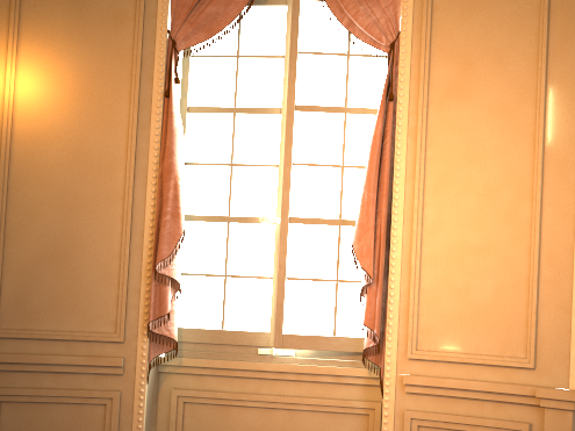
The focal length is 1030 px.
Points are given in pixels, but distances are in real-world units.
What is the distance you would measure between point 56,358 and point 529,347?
8.22ft

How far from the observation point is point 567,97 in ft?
16.0

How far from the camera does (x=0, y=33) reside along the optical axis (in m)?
5.76

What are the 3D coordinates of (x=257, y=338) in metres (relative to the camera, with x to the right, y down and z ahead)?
(-0.16, 0.69, 5.77)

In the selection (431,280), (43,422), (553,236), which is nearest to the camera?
(553,236)

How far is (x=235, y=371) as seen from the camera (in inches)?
228

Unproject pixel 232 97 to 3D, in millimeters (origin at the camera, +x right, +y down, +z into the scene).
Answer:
(-305, -673, 5950)

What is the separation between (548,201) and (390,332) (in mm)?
1076

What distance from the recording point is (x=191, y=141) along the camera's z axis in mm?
5995

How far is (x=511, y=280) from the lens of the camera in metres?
4.97

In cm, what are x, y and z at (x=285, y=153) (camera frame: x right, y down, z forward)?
(-1, -34, 570)

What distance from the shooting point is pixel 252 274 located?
583 cm

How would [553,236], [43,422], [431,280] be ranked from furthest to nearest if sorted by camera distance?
1. [43,422]
2. [431,280]
3. [553,236]

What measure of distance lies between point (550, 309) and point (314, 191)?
1517 millimetres

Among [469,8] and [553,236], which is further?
[469,8]

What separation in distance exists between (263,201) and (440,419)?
63.4 inches

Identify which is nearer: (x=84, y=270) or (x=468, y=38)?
(x=468, y=38)

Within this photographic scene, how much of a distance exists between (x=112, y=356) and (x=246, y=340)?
2.39 feet

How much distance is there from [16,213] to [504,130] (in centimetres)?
263

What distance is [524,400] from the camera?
485cm

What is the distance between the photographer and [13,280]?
18.6 feet

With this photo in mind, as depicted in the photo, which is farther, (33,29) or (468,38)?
(33,29)

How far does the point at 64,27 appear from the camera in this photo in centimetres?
580
